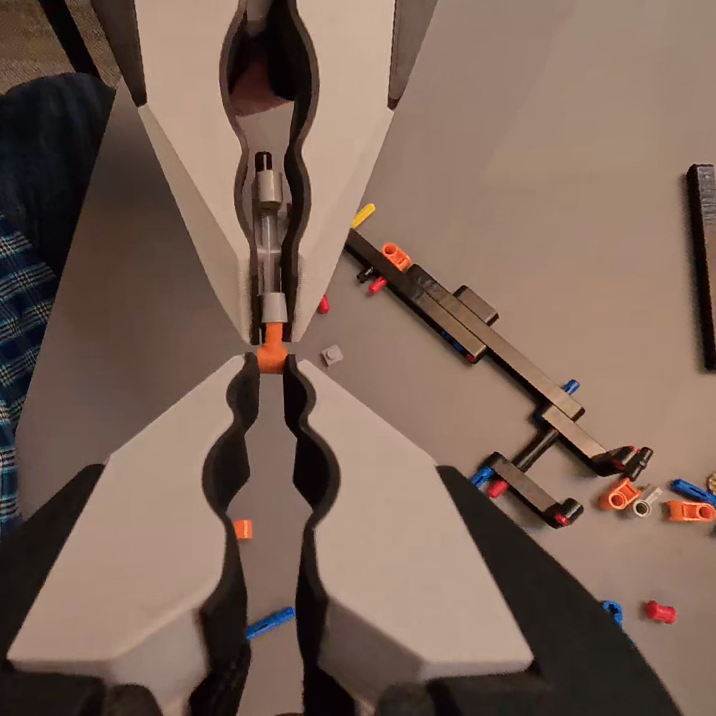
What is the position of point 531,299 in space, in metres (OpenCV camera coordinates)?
(0.079, -0.024, 0.277)

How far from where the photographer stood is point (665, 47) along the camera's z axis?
328mm

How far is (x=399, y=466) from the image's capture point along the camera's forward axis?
0.312ft

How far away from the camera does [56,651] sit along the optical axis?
5.5 cm

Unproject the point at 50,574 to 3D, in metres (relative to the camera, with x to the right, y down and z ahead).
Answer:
(-0.042, 0.030, 0.064)

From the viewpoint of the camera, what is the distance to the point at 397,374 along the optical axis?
10.23 inches

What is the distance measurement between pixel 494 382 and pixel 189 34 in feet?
0.619

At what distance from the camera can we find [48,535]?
0.231ft

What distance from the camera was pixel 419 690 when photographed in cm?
5.8

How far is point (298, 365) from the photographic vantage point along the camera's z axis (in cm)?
12.6

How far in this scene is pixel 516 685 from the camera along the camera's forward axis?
0.061 m

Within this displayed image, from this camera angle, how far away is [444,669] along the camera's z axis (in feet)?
0.203

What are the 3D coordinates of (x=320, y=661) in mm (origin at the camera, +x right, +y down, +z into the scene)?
(-6, 44, 72)
